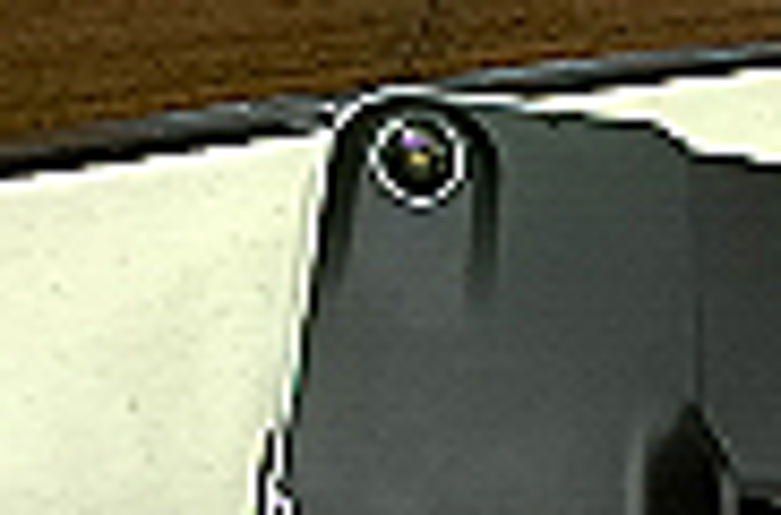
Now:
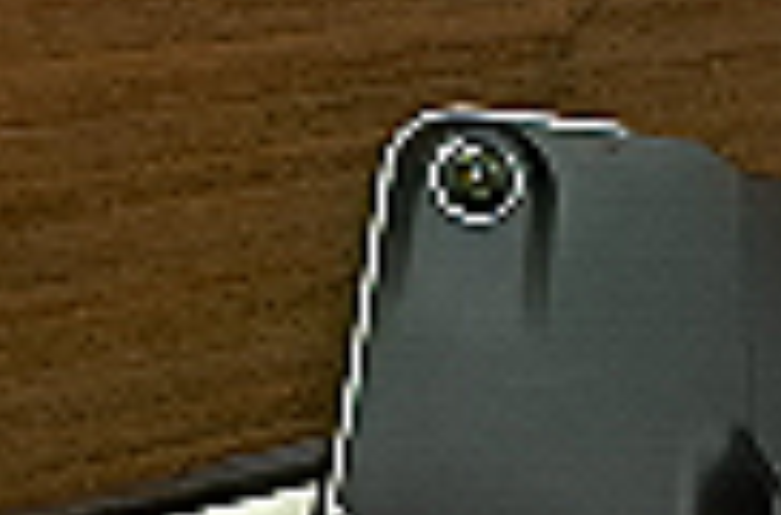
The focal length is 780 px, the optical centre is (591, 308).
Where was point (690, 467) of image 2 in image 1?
[639, 446]
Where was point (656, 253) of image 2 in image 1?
[603, 232]
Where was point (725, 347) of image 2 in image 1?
[673, 325]
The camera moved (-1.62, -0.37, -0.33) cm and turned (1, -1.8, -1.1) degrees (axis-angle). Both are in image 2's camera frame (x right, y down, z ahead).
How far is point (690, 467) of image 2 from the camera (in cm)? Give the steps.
In image 1: (639, 446)
Lens distortion: small
With the camera's turn undone = (639, 446) rotated by (-1, 1.8, 1.1) degrees = (661, 462)
Disparity in x = 661 - 690 = -29 px
Pixels from centre = 661 - 591 = 70 px
Depth = (focal length × move right - pixels from centre × move ahead) / disparity = (780 × (-1.62) - 70 × (-0.33)) / (-29) = (-1263.6 - (-23.1)) / (-29) = -1240.5 / (-29) = 42.8 cm
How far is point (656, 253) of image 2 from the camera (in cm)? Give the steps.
In image 1: (603, 232)
Lens distortion: small
With the camera's turn undone = (603, 232) rotated by (-1, 1.8, 1.1) degrees = (629, 246)
Disparity in x = 629 - 656 = -27 px
Pixels from centre = 629 - 591 = 38 px
Depth = (focal length × move right - pixels from centre × move ahead) / disparity = (780 × (-1.62) - 38 × (-0.33)) / (-27) = (-1263.6 - (-12.54)) / (-27) = -1251.06 / (-27) = 46.3 cm
